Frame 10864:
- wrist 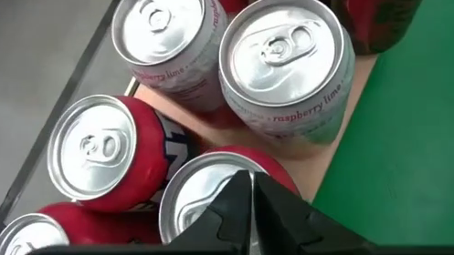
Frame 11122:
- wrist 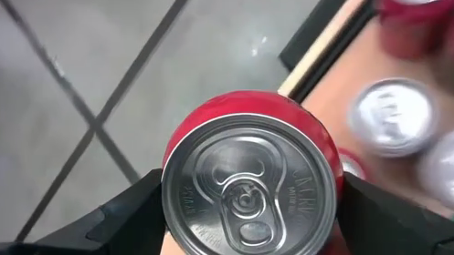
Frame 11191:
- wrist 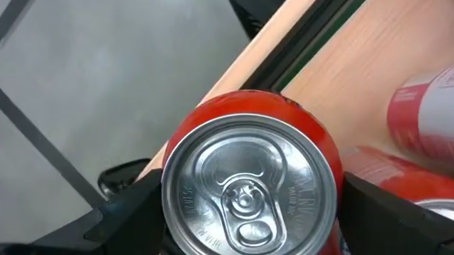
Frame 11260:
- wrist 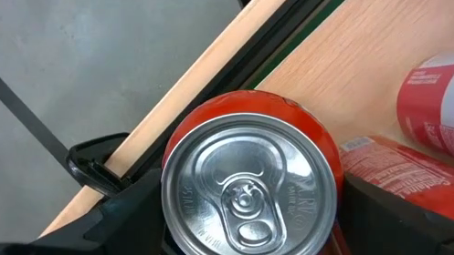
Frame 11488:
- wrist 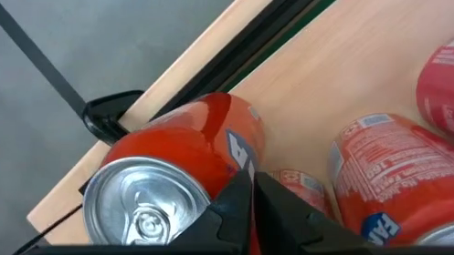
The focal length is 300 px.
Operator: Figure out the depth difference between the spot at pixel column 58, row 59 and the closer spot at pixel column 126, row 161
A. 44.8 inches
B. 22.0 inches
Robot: A
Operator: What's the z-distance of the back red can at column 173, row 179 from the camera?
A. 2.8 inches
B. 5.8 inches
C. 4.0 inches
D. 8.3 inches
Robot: C
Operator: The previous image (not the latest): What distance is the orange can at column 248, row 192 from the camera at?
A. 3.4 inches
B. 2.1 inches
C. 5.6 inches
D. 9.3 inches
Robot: A
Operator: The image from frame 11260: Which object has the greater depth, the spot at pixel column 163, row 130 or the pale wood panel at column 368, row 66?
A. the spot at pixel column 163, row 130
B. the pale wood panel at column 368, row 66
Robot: A
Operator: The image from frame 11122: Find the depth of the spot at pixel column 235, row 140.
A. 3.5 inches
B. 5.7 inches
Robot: A
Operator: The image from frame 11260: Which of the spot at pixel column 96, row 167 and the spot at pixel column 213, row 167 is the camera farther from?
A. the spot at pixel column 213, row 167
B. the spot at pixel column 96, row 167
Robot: B
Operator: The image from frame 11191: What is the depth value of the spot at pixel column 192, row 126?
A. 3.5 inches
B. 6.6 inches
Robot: A
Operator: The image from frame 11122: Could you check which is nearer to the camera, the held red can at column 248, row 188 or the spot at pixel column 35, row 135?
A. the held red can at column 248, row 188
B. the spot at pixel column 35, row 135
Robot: A
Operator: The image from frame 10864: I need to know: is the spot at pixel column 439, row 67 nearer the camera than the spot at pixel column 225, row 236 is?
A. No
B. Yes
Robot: A
